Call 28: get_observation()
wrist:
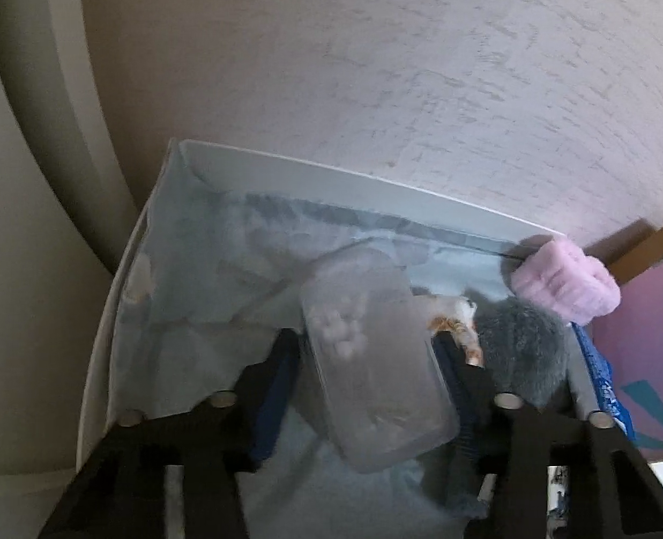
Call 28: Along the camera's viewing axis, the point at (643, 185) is 13.5 cm out.
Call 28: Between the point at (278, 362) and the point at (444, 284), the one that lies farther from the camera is the point at (444, 284).
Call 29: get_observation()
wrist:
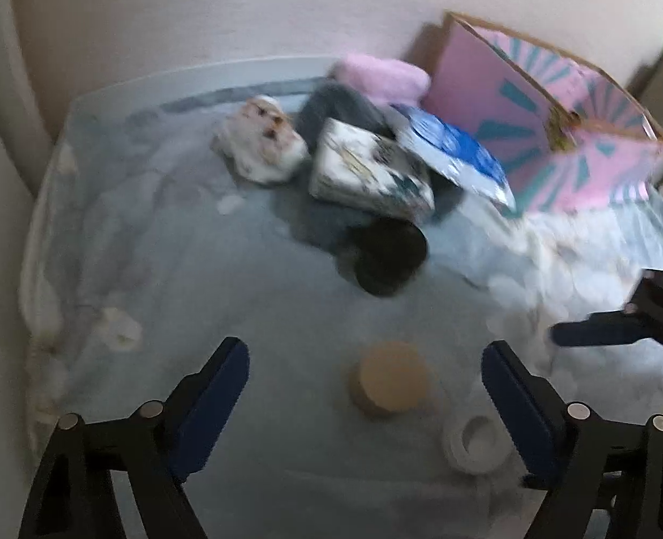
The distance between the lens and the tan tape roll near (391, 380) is 15.5 cm.
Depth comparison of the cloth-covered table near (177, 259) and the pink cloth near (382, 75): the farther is the pink cloth.
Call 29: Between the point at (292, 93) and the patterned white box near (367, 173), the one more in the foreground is the patterned white box near (367, 173).
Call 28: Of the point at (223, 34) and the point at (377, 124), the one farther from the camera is the point at (377, 124).
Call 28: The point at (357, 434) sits 10.6 cm from the camera.
